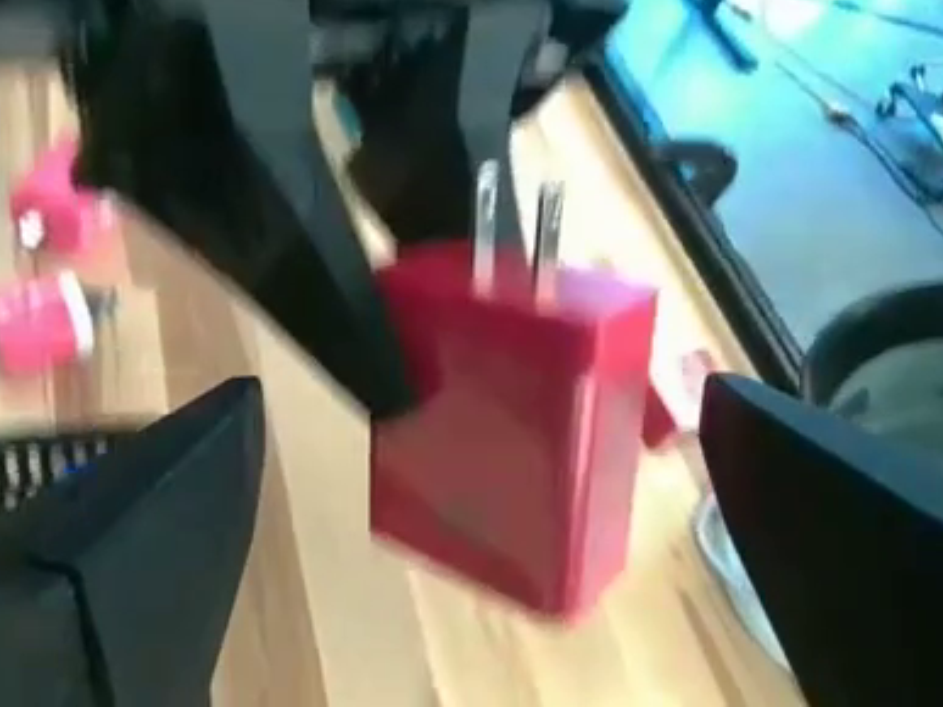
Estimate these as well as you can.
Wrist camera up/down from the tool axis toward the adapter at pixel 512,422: down
